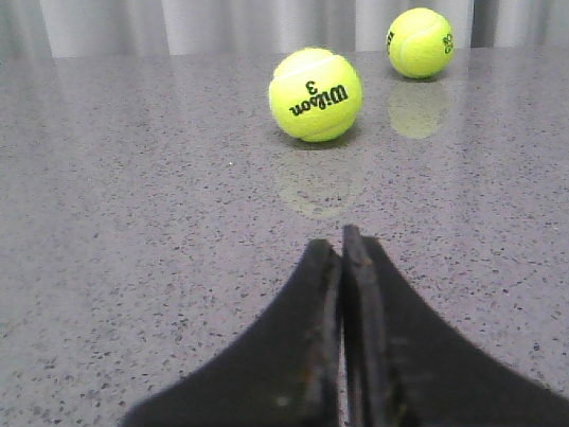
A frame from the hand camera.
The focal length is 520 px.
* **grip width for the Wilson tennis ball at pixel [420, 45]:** 2.6 in
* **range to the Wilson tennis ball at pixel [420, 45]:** 19.7 in
